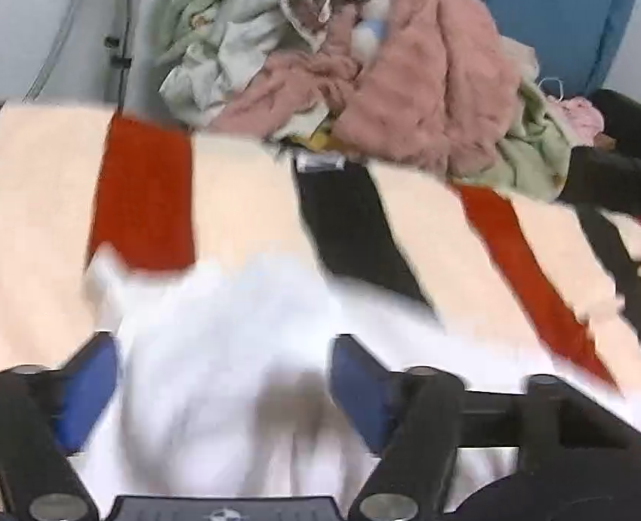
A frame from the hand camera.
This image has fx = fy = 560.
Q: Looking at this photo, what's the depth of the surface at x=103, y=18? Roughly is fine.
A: 128 cm
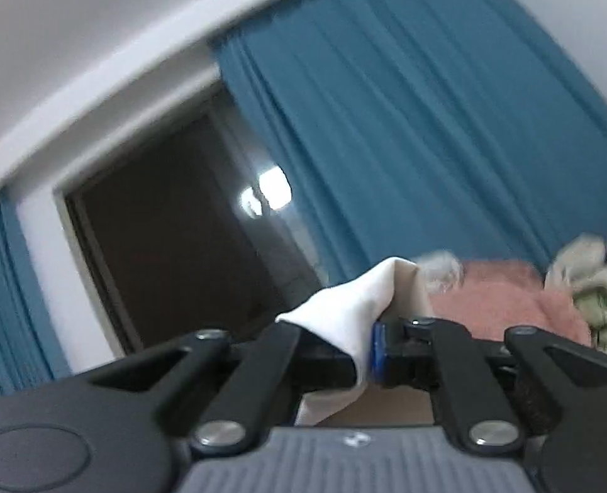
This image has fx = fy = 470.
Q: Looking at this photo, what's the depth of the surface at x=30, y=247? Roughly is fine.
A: 213 cm
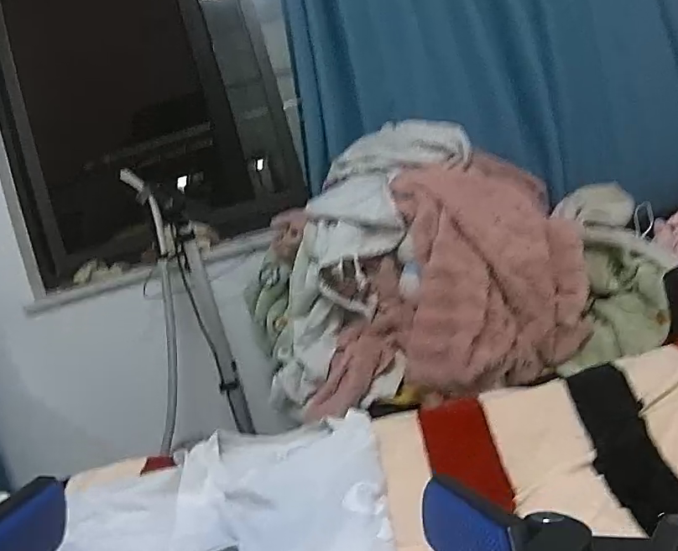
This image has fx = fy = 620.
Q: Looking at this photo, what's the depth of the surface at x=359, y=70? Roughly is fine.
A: 179 cm
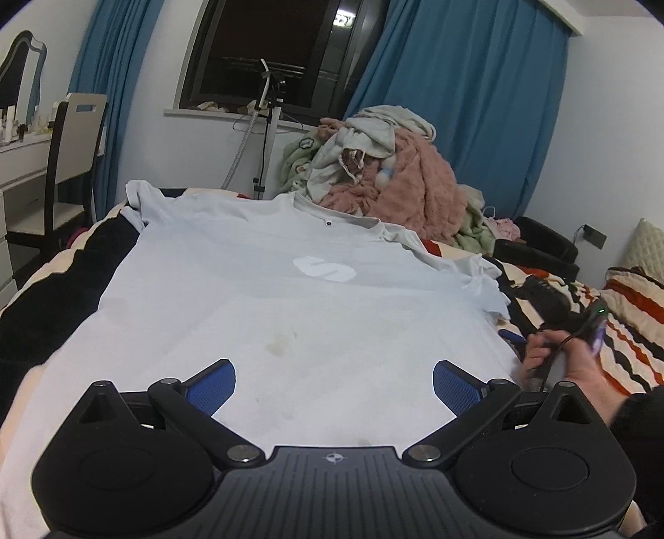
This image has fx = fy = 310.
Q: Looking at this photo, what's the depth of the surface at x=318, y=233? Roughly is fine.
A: 59 cm
